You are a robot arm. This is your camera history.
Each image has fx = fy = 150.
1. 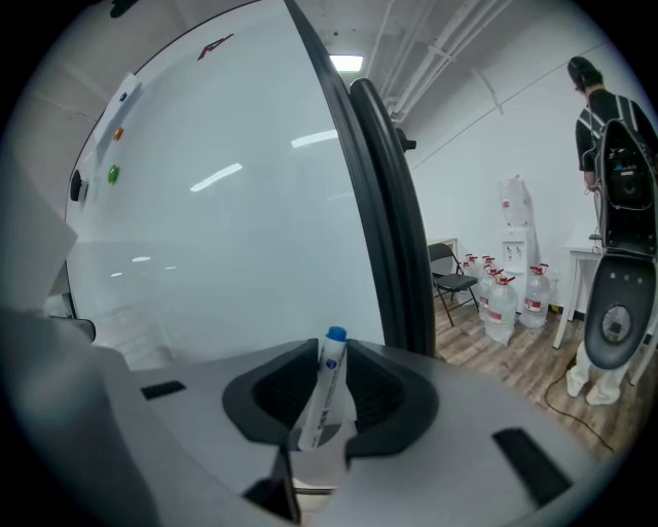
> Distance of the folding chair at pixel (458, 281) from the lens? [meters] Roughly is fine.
Around 1.37 m
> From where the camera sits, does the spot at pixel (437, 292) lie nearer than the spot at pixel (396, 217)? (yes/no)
No
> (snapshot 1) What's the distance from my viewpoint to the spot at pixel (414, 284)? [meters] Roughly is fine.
Around 0.10 m
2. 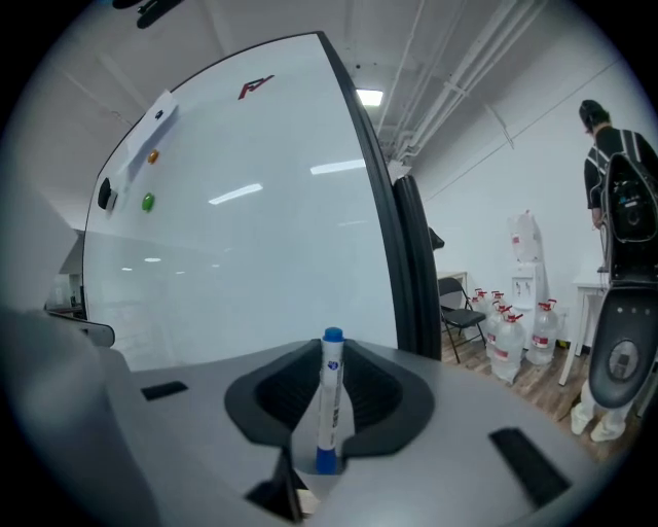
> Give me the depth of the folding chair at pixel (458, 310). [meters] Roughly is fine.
Around 1.52 m
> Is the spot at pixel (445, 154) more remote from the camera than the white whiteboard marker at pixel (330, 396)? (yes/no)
Yes
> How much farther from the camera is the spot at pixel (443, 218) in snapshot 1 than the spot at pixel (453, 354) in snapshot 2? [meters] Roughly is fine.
0.86 m
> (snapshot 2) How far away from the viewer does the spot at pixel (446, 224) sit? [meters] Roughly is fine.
Around 2.29 m
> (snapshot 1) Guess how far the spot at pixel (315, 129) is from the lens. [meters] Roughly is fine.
Around 0.10 m
